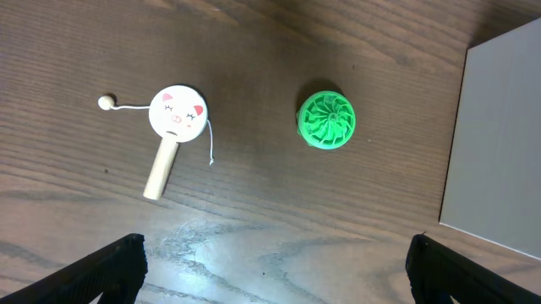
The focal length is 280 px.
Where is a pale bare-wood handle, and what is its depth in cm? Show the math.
Position in the image: (167, 149)
Opposite edges: (150, 199), (171, 137)
Size in pixels = √((171 − 150)² + (199 − 137)²) = 65 px
True size ≈ 5.7 cm
Depth = focal length × true size ÷ size in pixels = 280 × 5.7 ÷ 65 = 24.6 cm
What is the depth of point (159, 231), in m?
0.249
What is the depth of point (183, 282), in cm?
25.3
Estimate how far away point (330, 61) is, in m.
0.268
